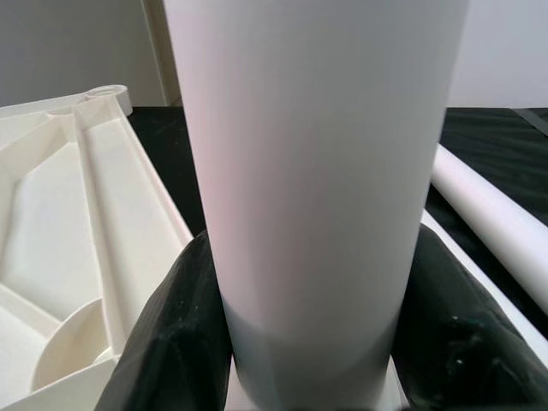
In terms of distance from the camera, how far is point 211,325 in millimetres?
59

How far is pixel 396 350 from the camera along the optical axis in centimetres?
6.8

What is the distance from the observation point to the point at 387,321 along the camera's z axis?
0.062 metres

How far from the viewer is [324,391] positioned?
0.065m

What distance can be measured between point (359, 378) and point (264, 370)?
0.018 m

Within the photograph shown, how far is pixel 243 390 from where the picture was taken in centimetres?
7.3

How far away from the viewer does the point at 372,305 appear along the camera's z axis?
0.057 meters

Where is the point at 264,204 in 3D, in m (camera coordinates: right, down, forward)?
(-0.001, 0.000, 0.052)

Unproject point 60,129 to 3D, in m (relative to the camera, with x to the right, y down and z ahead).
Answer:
(-0.255, -0.086, 0.411)

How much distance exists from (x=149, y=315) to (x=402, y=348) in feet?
0.154

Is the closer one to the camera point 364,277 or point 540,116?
point 364,277

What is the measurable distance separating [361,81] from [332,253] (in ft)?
0.084

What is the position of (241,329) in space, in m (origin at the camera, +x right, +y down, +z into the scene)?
(-0.006, 0.023, 0.063)

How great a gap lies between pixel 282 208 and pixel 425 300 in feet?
0.098

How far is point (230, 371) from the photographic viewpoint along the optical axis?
2.86 inches

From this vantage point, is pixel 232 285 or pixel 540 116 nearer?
pixel 232 285

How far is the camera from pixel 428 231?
7.2 centimetres

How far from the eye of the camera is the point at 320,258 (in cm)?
5.3

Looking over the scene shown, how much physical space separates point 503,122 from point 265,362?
1.688 feet

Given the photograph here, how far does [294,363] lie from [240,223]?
28 mm
